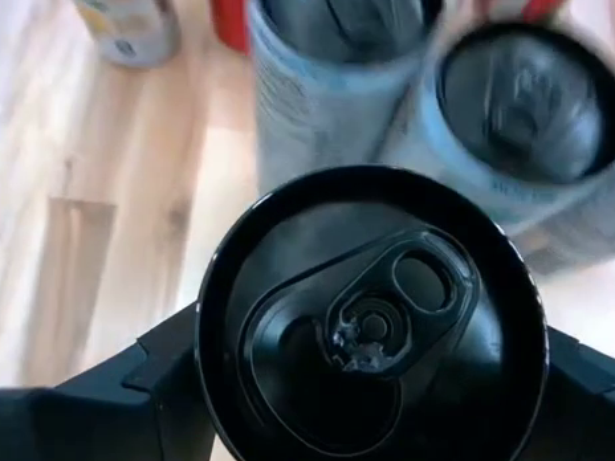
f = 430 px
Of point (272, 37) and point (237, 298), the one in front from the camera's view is point (237, 298).
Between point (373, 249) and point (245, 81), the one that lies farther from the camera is point (245, 81).
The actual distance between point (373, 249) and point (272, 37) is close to 73 mm.
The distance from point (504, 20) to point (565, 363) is 98 mm.
